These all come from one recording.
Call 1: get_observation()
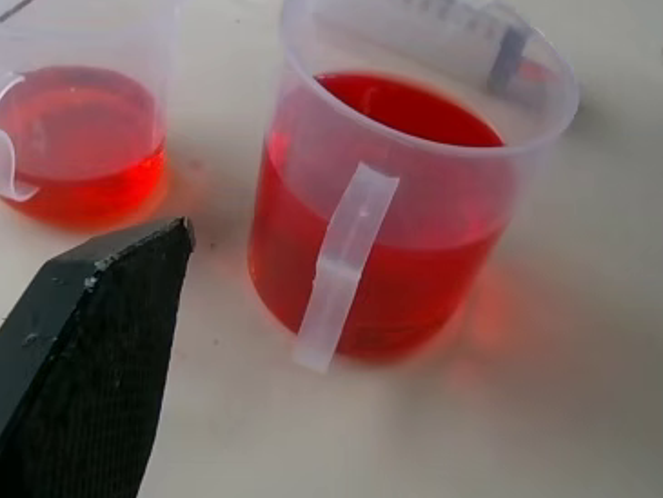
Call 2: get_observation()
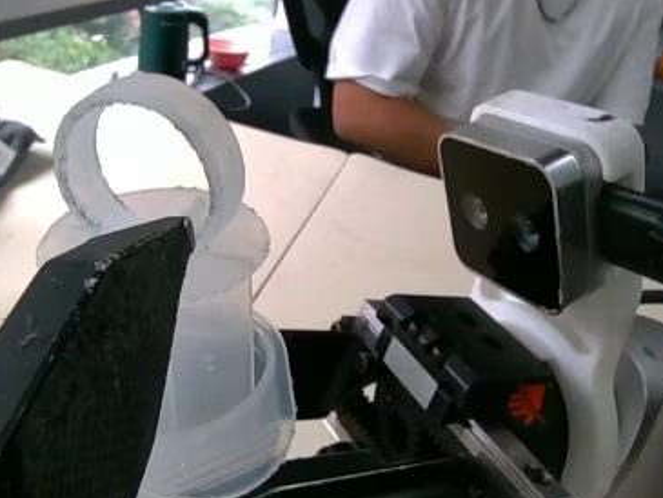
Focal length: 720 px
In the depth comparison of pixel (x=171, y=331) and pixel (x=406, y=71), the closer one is pixel (x=171, y=331).
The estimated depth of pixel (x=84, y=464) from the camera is 7.1 centimetres.
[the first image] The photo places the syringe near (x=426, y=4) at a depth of 24.6 centimetres.
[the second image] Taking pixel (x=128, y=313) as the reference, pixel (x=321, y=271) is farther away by 44.1 centimetres.
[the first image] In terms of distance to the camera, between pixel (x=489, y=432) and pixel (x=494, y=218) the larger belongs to pixel (x=489, y=432).
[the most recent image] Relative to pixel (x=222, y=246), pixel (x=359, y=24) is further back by 77.5 centimetres.
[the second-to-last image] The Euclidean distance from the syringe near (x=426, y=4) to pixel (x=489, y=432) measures 14.9 centimetres.
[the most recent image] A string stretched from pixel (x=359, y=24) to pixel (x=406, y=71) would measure 8.5 centimetres.
